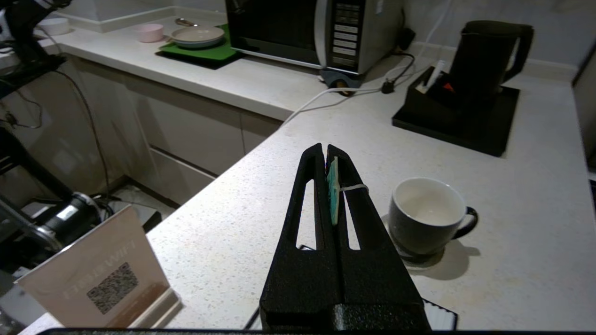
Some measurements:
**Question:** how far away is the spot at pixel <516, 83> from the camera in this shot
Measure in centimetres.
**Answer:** Maybe 91.2 cm.

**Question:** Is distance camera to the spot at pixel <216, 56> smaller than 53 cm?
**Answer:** No

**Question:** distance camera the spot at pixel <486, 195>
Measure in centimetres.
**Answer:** Around 54.2 cm.

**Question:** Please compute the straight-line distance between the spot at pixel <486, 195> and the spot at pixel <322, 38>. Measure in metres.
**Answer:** Just about 0.576 m.

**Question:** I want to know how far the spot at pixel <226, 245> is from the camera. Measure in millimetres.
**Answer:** 455 mm.

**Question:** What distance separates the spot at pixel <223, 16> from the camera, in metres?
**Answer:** Maybe 1.451 m.

